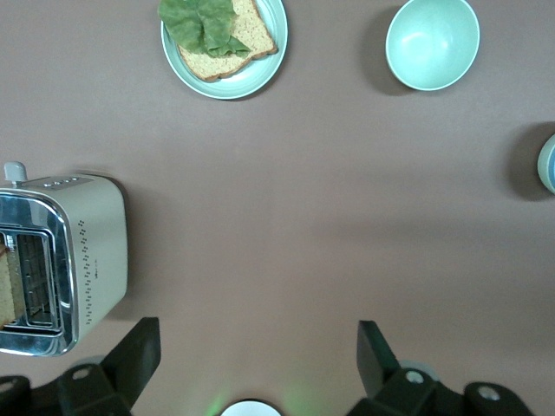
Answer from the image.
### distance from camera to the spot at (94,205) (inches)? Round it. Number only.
20

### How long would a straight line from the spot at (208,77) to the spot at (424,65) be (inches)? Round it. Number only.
14

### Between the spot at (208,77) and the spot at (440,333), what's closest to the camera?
spot at (208,77)

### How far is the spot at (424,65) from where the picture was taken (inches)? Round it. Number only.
21

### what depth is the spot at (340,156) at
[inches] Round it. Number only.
23

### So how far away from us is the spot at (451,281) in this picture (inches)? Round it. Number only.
25

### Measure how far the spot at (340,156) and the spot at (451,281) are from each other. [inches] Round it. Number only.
13

